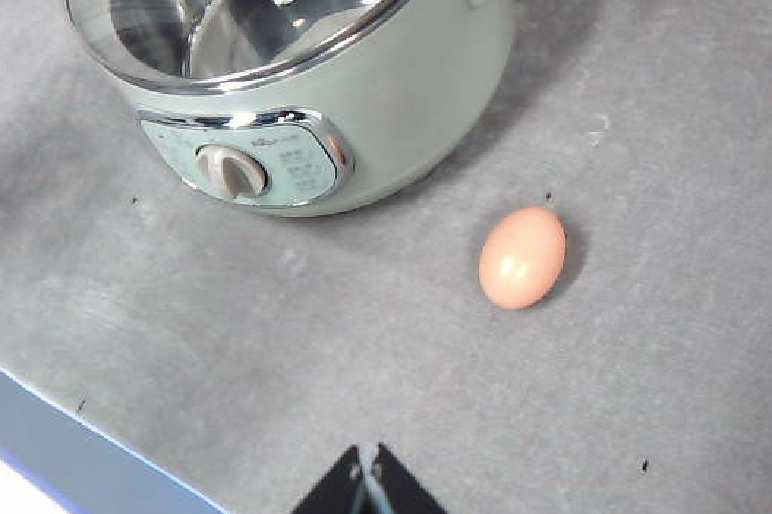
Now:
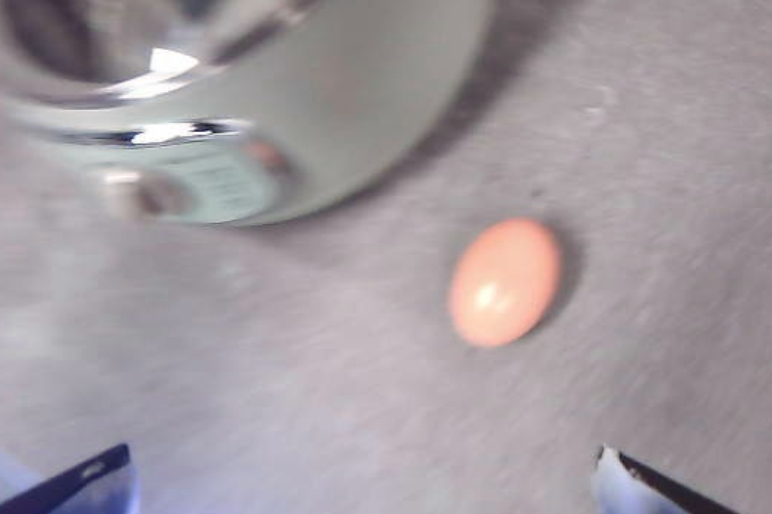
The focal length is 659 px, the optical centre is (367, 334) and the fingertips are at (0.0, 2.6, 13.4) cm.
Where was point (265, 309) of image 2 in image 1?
[319, 288]
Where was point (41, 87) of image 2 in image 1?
[149, 75]
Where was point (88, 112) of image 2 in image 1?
[189, 97]
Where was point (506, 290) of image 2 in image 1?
[524, 264]
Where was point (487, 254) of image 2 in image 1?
[509, 233]
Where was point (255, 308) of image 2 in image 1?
[309, 287]
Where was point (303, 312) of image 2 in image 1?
[351, 290]
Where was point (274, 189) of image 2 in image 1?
[338, 176]
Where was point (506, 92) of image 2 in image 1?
[521, 119]
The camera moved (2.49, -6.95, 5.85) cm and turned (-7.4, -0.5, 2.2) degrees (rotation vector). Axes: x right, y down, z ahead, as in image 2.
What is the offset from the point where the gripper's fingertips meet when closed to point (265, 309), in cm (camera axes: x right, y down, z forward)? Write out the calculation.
In image 1: (319, 288)
Lens distortion: small
Without the rotation = (319, 288) rotated by (7.4, 0.5, -2.2) degrees = (321, 203)
Shift in y = 203 − 309 = -106 px
Pixels from centre = 203 − 334 = -131 px
Depth = (focal length × move down − pixels from centre × move ahead) ÷ shift = (659 × (-6.95) − (-131) × 5.85) ÷ (-106) = (-4580.05 − (-766.35)) ÷ (-106) = -3813.7 ÷ (-106) = 36.0 cm
Right of the camera = (x − centre x) × depth ÷ focal length = (265 − 367) × 36.0 ÷ 659 = -5.6 cm
Down from the camera = (y − centre y) × depth ÷ focal length = (309 − 334) × 36.0 ÷ 659 = -1.4 cm
Offset = (right, down, depth) − fingertips = (-5.6, -1.4, 36.0) − (0.0, 2.6, 13.4) = (-5.6, -4.0, 22.6) cm
Is that point where the fingertips would close? no
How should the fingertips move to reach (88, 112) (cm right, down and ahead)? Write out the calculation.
In image 1: (189, 97)
Lens distortion: small
Without the rotation = (189, 97) rotated by (7.4, 0.5, -2.2) degrees = (174, 4)
Shift in y = 4 − 112 = -108 px
Pixels from centre = 4 − 334 = -330 px
Depth = (focal length × move down − pixels from centre × move ahead) ÷ shift = (659 × (-6.95) − (-330) × 5.85) ÷ (-108) = (-4580.05 − (-1930.5)) ÷ (-108) = -2649.55 ÷ (-108) = 24.5 cm
Right of the camera = (x − centre x) × depth ÷ focal length = (88 − 367) × 24.5 ÷ 659 = -10.4 cm
Down from the camera = (y − centre y) × depth ÷ focal length = (112 − 334) × 24.5 ÷ 659 = -8.3 cm
Offset = (right, down, depth) − fingertips = (-10.4, -8.3, 24.5) − (0.0, 2.6, 13.4) = (-10.4, -10.9, 11.1) cm
Is that point where the fingertips would close? no
